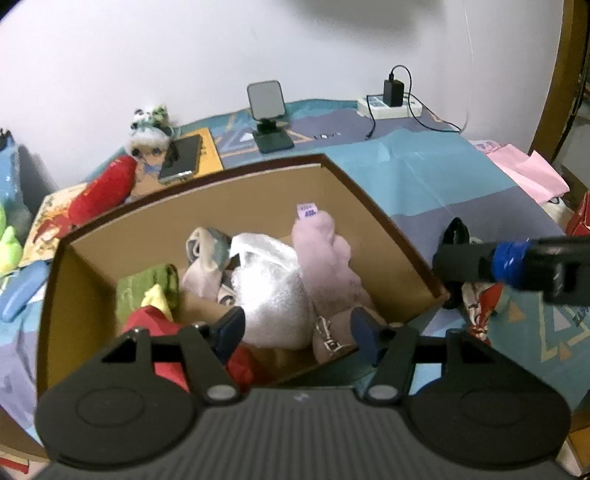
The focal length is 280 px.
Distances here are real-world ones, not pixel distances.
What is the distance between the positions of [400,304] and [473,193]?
0.324 meters

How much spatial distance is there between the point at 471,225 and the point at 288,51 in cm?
52.6

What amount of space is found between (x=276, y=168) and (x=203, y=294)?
15.5cm

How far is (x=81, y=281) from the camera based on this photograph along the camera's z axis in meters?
0.232

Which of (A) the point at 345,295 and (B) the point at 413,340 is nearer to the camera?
(B) the point at 413,340

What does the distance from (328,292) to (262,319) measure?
56mm

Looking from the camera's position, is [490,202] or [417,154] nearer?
[490,202]

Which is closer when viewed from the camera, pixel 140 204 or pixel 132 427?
pixel 132 427

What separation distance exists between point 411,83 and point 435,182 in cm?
43.4

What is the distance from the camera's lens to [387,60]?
1.929 ft

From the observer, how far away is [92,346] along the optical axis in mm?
214

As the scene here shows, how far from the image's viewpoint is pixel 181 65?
45.5 centimetres

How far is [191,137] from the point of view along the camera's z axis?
543 mm

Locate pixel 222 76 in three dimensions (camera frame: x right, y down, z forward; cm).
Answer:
(-18.2, -37.5, 51.1)

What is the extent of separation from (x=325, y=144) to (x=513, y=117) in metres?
1.035

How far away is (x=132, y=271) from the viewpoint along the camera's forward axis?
0.935 feet

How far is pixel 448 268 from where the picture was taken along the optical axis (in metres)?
0.125

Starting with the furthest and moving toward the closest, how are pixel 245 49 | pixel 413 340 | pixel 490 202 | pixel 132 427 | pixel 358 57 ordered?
pixel 358 57
pixel 245 49
pixel 490 202
pixel 413 340
pixel 132 427

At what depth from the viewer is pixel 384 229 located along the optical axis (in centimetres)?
22.6

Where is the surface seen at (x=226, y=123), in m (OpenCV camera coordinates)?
(-0.186, -0.293, 0.595)

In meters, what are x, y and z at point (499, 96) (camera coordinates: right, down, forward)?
(0.774, -0.592, 0.764)

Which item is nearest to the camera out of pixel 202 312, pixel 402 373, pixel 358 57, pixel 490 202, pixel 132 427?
pixel 132 427

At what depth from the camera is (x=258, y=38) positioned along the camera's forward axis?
471 mm
